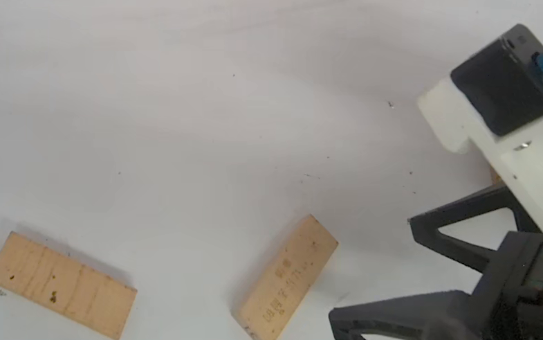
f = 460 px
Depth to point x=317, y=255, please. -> 310 mm
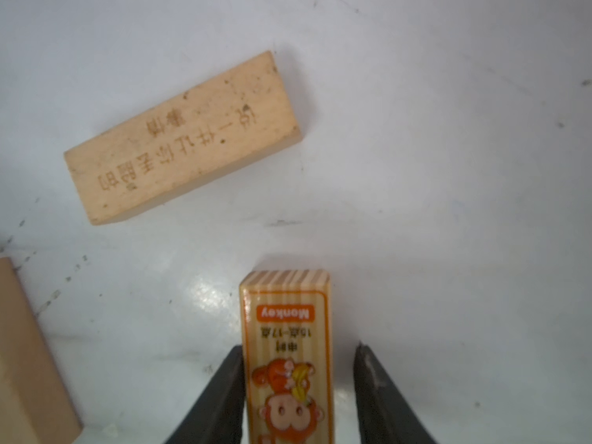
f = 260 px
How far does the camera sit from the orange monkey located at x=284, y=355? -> 82 mm
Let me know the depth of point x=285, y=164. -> 93 mm
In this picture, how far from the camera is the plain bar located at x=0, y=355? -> 99 mm
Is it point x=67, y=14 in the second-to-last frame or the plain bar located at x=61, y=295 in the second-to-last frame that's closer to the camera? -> the plain bar located at x=61, y=295 in the second-to-last frame
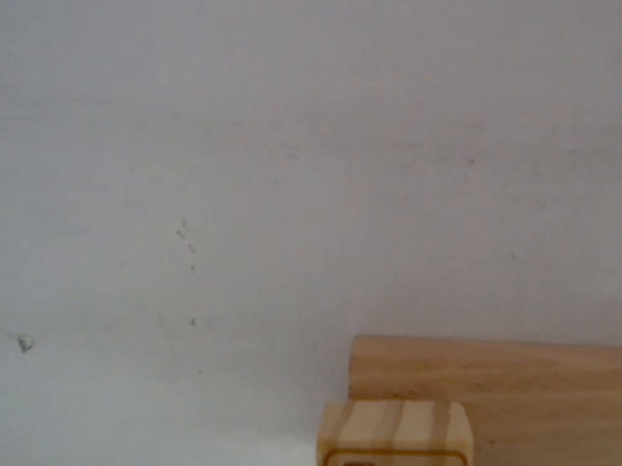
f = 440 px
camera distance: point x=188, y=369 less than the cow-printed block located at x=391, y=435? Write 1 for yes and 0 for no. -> 0
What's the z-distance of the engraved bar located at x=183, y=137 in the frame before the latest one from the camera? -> 82 mm
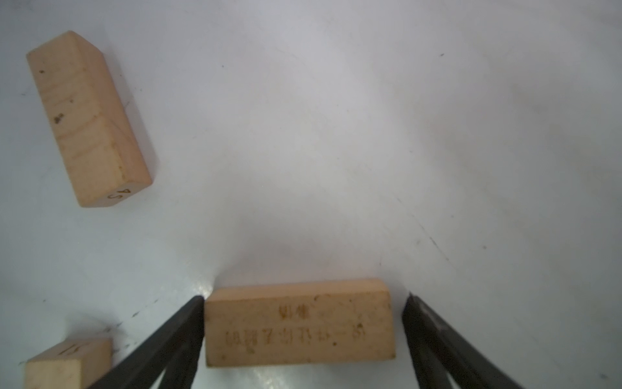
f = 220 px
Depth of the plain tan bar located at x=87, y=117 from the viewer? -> 97 mm
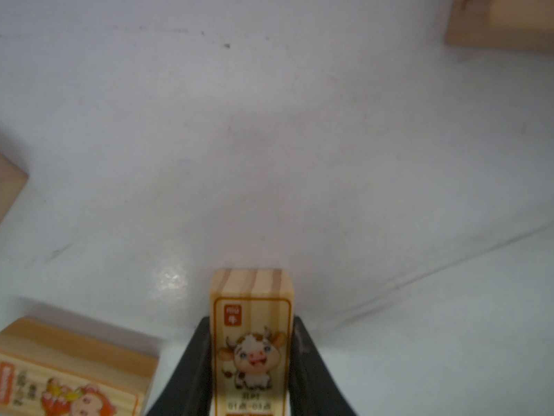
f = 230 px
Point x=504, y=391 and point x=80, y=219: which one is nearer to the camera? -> point x=80, y=219
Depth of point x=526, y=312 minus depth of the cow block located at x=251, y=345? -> 27 mm
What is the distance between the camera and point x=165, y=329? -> 96 mm
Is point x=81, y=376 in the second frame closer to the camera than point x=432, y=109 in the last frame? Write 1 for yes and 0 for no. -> 0
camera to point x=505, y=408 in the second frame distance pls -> 96 mm
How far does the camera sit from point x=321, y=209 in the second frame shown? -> 94 mm
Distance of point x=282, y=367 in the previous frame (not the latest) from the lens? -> 99 mm
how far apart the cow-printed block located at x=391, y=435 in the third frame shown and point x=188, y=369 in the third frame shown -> 57 mm
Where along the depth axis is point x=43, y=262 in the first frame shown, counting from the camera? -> 245 mm
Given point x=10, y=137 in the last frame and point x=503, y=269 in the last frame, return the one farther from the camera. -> point x=503, y=269 in the last frame
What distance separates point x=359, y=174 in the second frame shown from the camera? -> 91 mm
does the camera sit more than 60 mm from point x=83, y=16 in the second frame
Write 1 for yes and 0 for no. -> 1
